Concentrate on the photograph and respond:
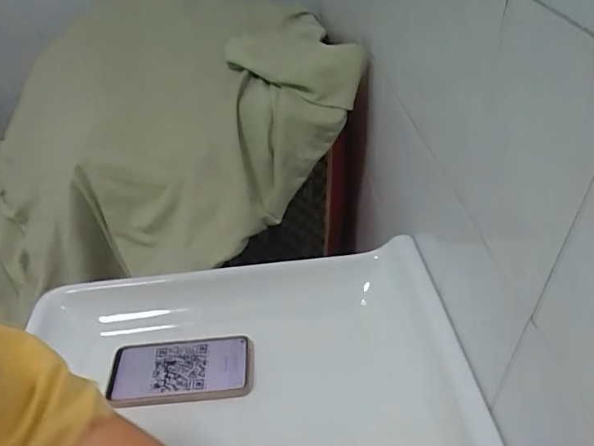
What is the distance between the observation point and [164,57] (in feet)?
3.749

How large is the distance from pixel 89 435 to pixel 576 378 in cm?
35.5

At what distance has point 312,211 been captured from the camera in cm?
86.5

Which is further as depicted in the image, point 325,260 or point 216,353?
point 325,260

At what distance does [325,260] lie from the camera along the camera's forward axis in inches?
25.11

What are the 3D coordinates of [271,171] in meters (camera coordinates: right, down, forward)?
(-0.042, -0.084, 0.790)

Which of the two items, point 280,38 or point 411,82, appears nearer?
point 280,38

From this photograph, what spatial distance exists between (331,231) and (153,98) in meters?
0.488

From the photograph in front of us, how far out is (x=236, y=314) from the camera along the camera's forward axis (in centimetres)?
61.4

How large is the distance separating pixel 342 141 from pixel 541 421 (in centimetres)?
59.2

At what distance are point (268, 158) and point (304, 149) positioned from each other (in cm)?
6.3

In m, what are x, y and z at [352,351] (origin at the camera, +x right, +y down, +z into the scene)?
(0.068, 0.158, 0.584)

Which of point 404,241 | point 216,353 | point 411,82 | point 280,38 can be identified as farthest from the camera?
point 411,82

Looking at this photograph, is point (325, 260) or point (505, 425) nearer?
point (505, 425)

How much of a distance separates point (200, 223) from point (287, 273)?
8.44 inches

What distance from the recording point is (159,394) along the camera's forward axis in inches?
20.87

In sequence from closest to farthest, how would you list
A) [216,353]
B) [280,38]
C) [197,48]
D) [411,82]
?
[216,353]
[280,38]
[197,48]
[411,82]

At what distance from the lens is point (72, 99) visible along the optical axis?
1385mm

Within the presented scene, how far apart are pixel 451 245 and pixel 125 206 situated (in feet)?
1.776

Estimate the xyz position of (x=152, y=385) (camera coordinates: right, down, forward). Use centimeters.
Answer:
(-15.8, 17.9, 53.9)

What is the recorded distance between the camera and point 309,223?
88.5 centimetres

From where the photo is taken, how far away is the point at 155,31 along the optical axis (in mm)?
1161

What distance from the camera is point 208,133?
3.057ft
